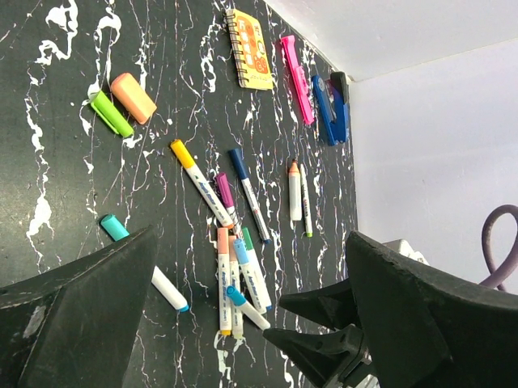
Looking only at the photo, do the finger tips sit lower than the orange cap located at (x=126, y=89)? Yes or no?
yes

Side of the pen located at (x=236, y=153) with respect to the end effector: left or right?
left

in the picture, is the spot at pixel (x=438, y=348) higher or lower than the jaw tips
lower

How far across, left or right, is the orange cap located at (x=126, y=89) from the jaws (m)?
0.108 to the left

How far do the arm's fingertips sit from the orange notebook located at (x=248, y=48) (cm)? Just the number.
37.2

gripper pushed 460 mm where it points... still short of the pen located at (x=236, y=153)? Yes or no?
no

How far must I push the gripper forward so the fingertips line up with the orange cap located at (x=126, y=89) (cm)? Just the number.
16.3

